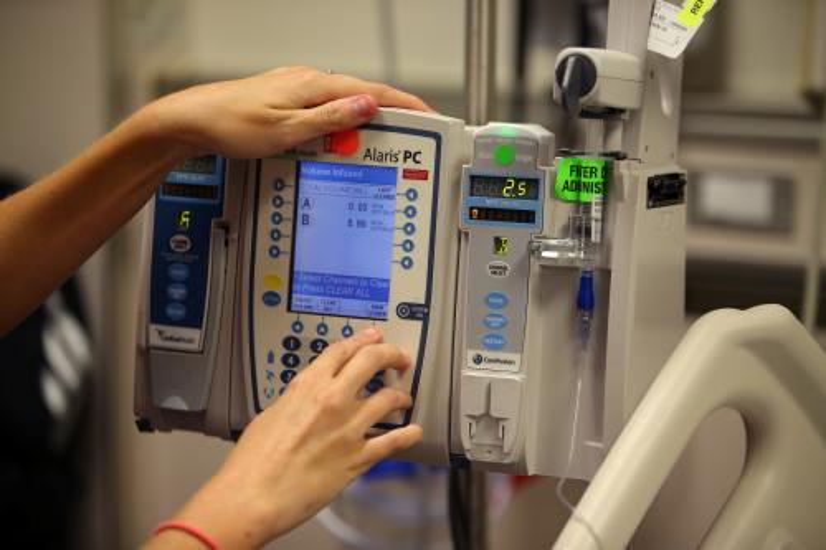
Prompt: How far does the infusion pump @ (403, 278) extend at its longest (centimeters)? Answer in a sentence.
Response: I'd guess 35.8 centimeters.

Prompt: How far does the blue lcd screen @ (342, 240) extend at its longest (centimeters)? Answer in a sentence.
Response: I'd guess 10.2 centimeters.

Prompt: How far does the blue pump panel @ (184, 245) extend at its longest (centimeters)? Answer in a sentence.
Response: I'd guess 13.2 centimeters.

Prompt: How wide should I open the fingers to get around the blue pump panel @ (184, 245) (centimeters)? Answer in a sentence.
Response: I'd estimate 4.0 centimeters.

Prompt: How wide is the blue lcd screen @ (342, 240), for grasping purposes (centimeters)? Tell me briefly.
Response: Approximately 6.6 centimeters.

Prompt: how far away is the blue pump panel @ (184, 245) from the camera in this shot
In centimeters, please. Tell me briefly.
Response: Depth: 120.9 centimeters.

